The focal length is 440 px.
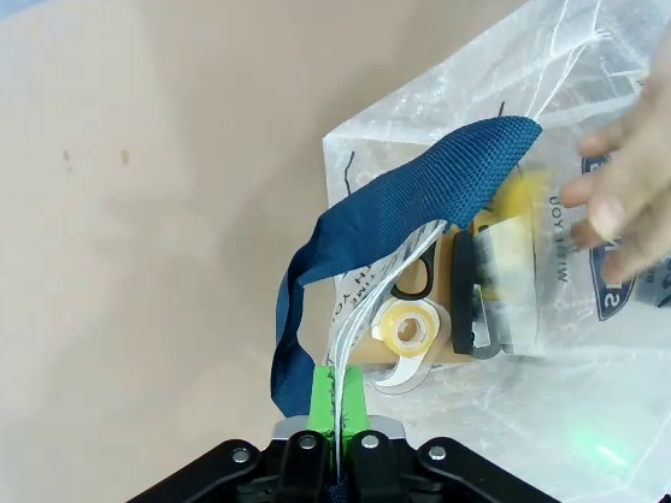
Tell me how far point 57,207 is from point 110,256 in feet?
0.220

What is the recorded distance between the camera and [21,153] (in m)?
0.314

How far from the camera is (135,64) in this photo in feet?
1.119

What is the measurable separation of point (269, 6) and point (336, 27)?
0.225 feet

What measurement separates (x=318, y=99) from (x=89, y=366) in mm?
320

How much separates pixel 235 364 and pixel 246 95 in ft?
0.790

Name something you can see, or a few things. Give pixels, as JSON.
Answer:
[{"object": "tape roll", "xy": [406, 330]}, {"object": "brown card pack", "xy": [443, 282]}]

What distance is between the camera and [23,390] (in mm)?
320

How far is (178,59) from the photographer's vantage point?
1.155 feet

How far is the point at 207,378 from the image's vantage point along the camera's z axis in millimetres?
369

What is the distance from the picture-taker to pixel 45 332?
0.327 meters

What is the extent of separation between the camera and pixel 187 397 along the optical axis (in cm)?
36.5

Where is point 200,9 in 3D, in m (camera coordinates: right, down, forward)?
(-0.127, -0.228, 0.354)

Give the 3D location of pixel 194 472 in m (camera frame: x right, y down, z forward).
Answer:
(-0.033, 0.050, 0.088)

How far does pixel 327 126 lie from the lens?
39.0 cm
